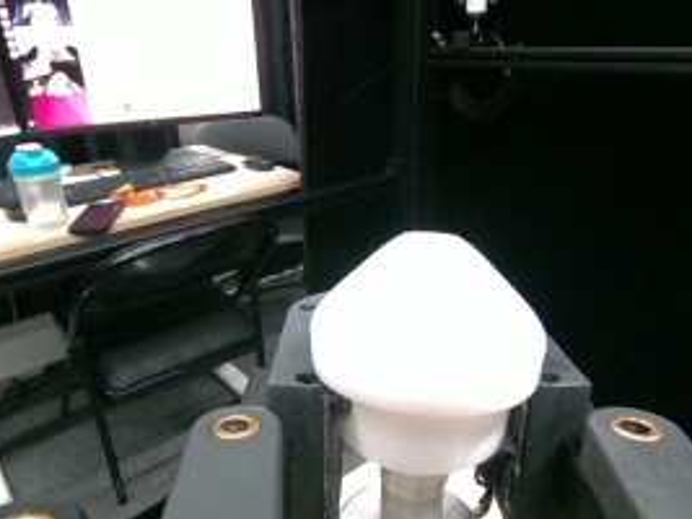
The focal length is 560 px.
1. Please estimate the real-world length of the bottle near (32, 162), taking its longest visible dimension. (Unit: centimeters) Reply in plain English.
Along its longest axis, the bottle near (32, 162) measures 16.4 centimeters.
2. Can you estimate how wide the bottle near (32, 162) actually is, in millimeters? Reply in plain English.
A gripper closing on the bottle near (32, 162) needs an opening of about 80 millimeters.
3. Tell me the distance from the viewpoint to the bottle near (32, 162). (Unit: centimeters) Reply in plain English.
The distance between the lens and the bottle near (32, 162) is 104.4 centimeters.
